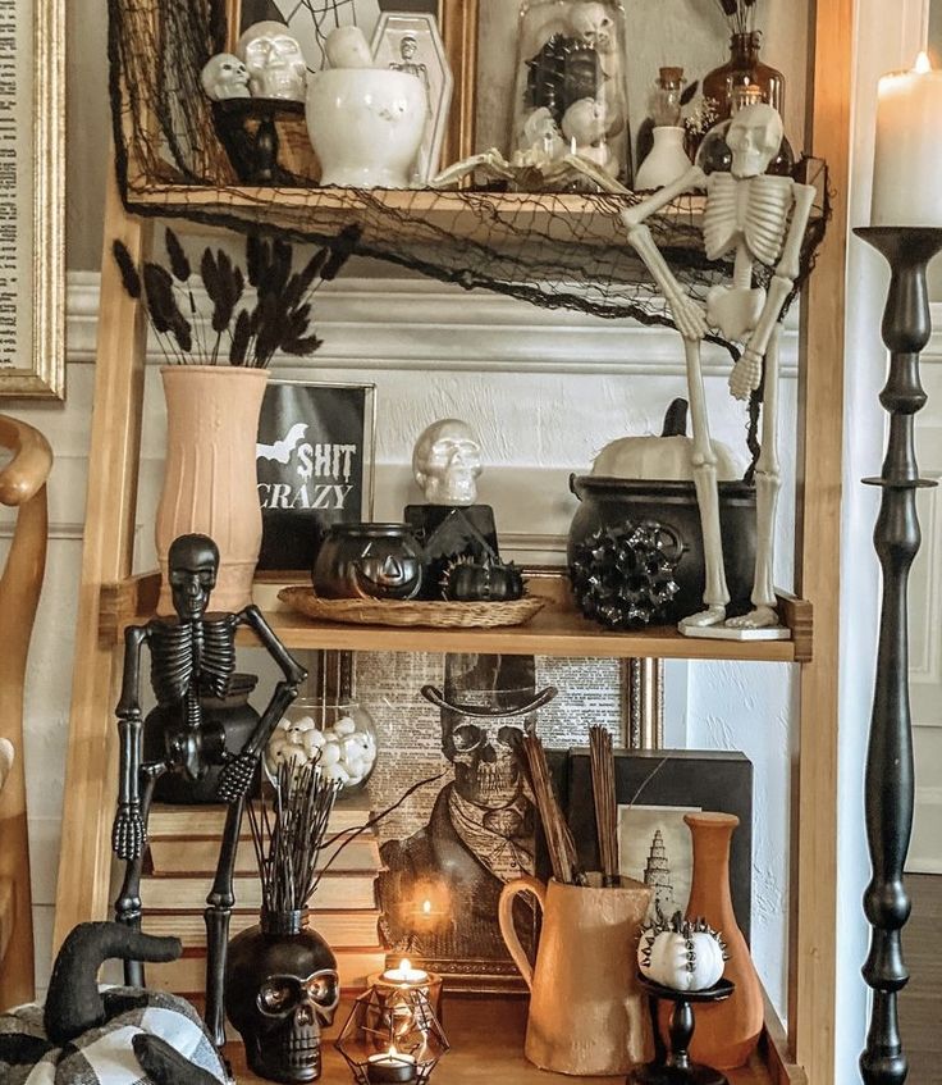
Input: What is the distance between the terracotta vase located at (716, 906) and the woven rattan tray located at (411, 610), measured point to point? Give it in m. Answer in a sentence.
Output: The terracotta vase located at (716, 906) and the woven rattan tray located at (411, 610) are 0.34 m apart.
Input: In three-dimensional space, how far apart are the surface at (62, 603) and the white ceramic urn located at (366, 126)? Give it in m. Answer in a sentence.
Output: The distance separating the surface at (62, 603) and the white ceramic urn located at (366, 126) is roughly 0.57 m.
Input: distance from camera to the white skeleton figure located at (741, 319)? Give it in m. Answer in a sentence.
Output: In this image, the depth of the white skeleton figure located at (741, 319) is roughly 1.64 m.
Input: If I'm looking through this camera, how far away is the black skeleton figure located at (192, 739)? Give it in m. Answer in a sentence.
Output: From where the picture was taken, the black skeleton figure located at (192, 739) is about 1.61 m away.
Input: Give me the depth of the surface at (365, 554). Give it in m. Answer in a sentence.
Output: The depth of the surface at (365, 554) is 1.68 m.
